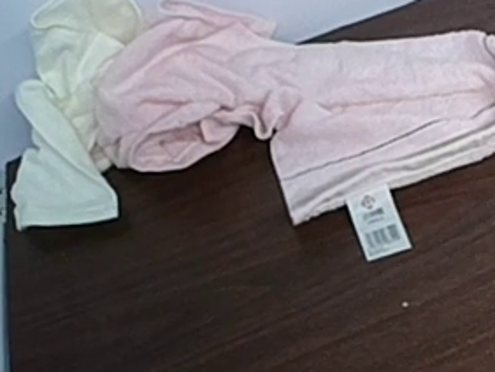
the small label est. width = 0.031 m
real distance the small label at x=376, y=221 to the pink towel at x=357, y=116 = 0.085 m
the pink towel depth from viewpoint = 0.423 m
